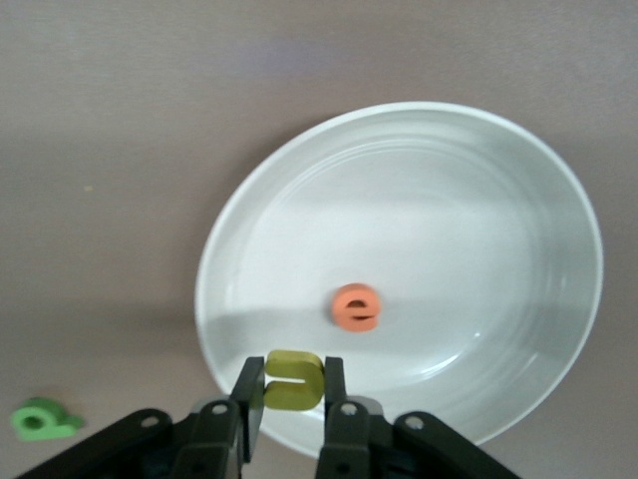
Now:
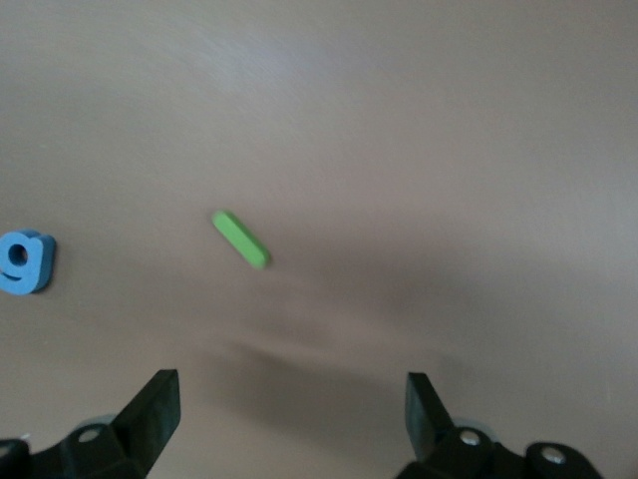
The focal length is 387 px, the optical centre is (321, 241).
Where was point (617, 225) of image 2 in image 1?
out of view
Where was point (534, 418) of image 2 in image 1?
[37, 238]
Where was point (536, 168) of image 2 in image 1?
out of view
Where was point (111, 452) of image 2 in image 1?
on the gripper
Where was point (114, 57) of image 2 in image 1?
out of view
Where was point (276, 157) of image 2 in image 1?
out of view
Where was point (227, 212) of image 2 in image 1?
out of view
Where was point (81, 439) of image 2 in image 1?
on the gripper
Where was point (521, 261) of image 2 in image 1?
out of view
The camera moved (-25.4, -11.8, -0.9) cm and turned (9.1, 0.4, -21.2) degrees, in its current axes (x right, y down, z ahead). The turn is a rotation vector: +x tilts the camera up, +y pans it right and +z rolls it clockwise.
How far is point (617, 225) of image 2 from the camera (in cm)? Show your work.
In image 1: out of view, so can't triangulate
Depth ≈ 18.4 cm
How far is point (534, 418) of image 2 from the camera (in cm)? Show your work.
In image 1: (37, 238)
Lens distortion: small
Without the rotation = (37, 238) rotated by (-9.1, -0.4, 21.2) degrees = (45, 195)
Parallax in x = 45 − 534 = -489 px
Pixels from centre = 45 − 321 = -276 px
Depth = (focal length × move right − pixels from centre × move ahead) ÷ parallax = (387 × (-25.4) − (-276) × (-0.9)) ÷ (-489) = (-9829.8 − 248.4) ÷ (-489) = -10078.2 ÷ (-489) = 20.6 cm
